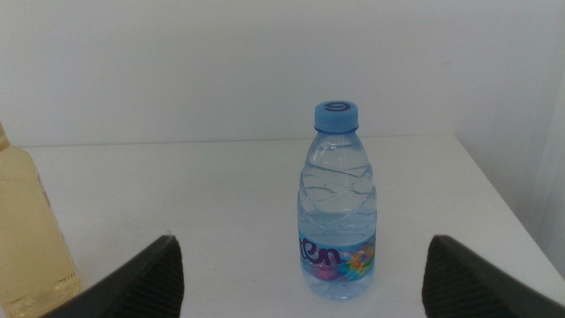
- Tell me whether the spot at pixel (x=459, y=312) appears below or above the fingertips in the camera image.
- In the camera image, the spot at pixel (x=459, y=312) is below the fingertips.
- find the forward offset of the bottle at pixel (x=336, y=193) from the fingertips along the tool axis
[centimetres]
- The approach-axis offset between the TCP and the bottle at pixel (x=336, y=193) is 17 cm.
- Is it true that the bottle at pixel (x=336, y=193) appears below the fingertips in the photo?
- No.
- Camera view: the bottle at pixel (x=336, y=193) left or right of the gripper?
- To line up with the bottle at pixel (x=336, y=193), the gripper must shift right.
